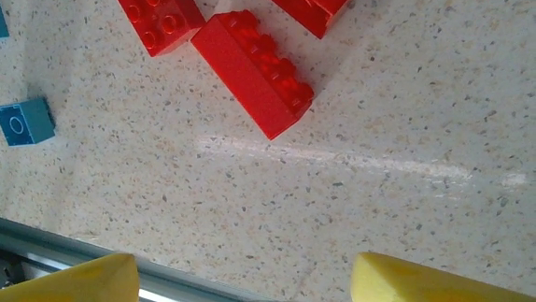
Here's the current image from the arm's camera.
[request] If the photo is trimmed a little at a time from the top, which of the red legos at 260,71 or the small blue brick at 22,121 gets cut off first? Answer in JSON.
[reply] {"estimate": "the red legos"}
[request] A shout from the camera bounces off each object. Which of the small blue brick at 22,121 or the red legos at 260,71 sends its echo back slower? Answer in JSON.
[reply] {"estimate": "the small blue brick"}
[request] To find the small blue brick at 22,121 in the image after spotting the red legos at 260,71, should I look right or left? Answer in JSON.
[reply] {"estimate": "left"}
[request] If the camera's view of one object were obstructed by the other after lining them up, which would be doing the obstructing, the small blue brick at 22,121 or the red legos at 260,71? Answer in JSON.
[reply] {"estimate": "the red legos"}
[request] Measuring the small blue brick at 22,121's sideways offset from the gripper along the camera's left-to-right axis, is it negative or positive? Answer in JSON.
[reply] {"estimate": "negative"}
